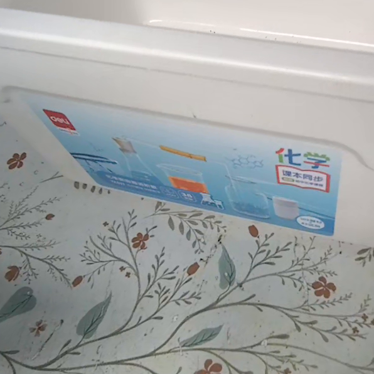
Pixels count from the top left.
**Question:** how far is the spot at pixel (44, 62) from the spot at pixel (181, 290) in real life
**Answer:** 15.9 centimeters.

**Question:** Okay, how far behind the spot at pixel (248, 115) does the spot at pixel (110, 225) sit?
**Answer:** 14.9 centimeters.

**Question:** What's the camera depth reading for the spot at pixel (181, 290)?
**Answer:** 29.6 centimeters.

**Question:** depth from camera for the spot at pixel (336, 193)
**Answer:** 22.0 centimeters.

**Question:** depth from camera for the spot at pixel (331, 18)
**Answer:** 35.8 centimeters.

